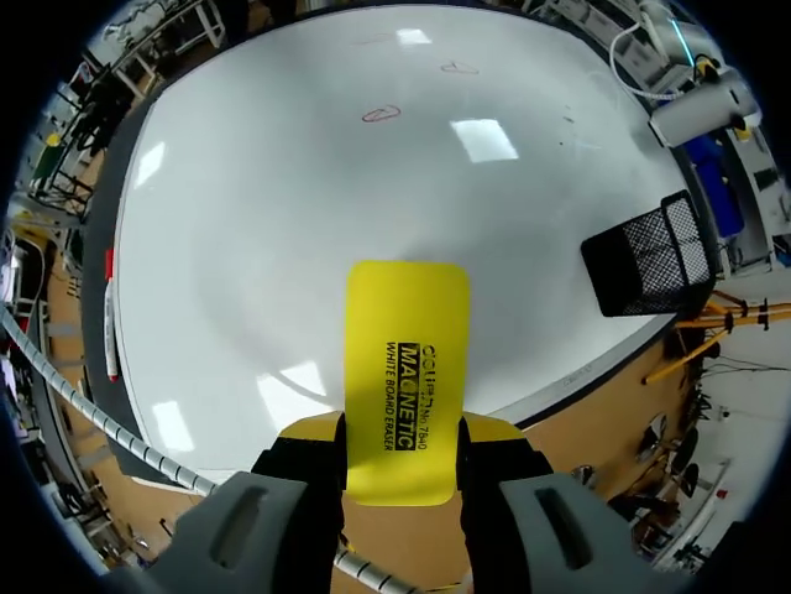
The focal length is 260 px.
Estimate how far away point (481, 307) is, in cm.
17.6
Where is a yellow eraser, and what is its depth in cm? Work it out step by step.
Location: (408, 308)
Endpoints: (344, 382), (462, 386)
Apparent size = sqrt((462 - 344)^2 + (386 - 382)^2) = 118 px
True size: about 4.3 cm
Depth = focal length * true size / apparent size = 260 * 4.3 / 118 = 9.5 cm
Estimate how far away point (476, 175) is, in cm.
18.3
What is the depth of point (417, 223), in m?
0.178
